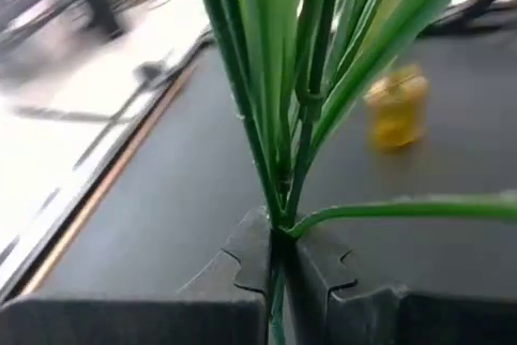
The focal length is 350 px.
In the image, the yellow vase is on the right.
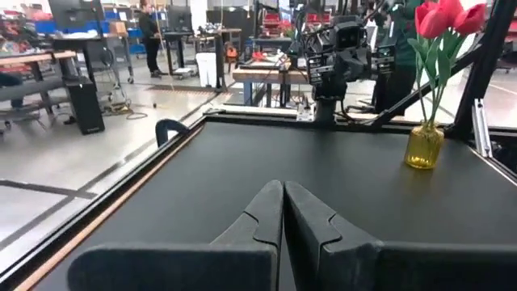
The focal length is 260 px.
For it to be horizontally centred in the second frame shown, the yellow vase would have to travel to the left.
